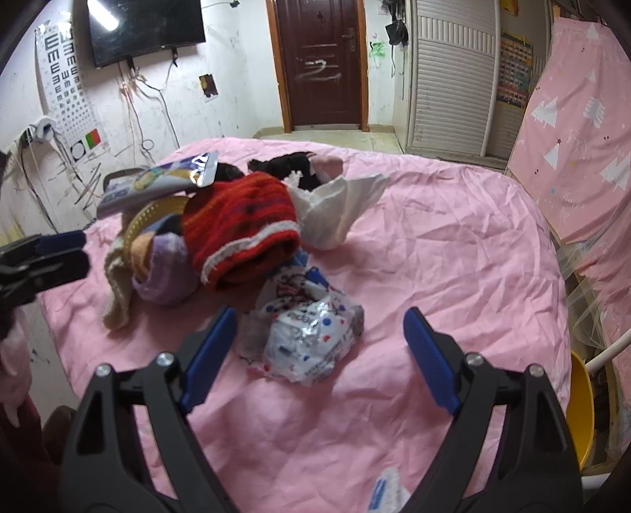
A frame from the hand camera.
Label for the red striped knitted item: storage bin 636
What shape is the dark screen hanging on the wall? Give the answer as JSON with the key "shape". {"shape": "rectangular"}
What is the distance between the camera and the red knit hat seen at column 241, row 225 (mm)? 127 mm
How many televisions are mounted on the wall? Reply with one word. One
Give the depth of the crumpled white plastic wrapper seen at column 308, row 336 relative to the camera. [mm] 109 mm
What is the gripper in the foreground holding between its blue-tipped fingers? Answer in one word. Nothing
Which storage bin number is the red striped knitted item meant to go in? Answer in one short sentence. It should go in storage bin 636.
